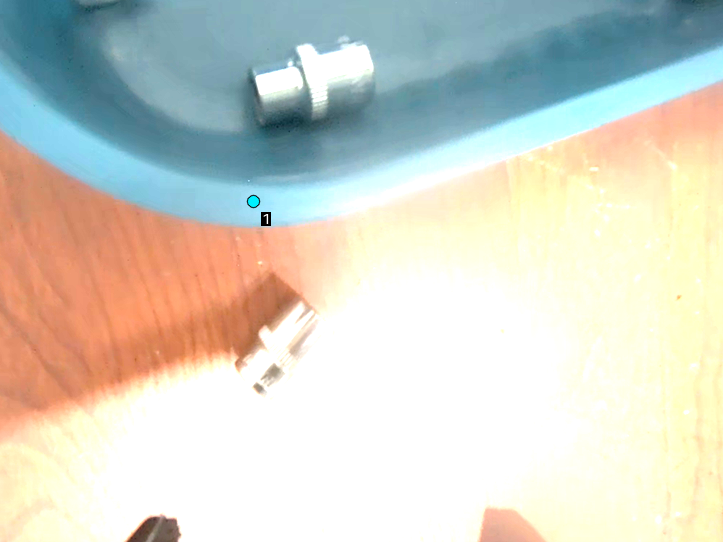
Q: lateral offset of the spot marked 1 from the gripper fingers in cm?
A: left by 1.2
